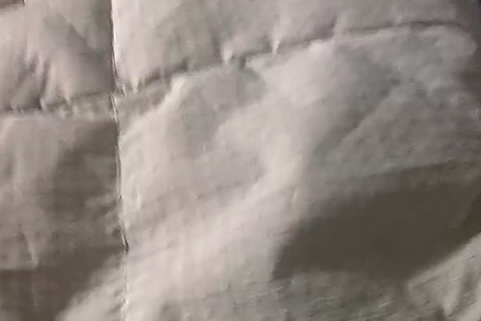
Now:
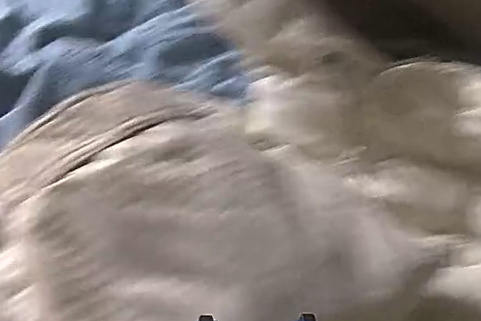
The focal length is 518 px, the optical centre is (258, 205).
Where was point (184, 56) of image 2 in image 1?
out of view
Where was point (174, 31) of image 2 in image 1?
out of view
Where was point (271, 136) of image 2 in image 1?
out of view
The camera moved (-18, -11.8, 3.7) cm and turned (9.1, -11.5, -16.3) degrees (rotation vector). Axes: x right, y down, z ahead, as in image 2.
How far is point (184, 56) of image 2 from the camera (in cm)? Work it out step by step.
In image 1: out of view, so can't triangulate
Depth ≈ 45.6 cm
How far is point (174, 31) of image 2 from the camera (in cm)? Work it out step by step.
In image 1: out of view, so can't triangulate
Depth ≈ 47.4 cm
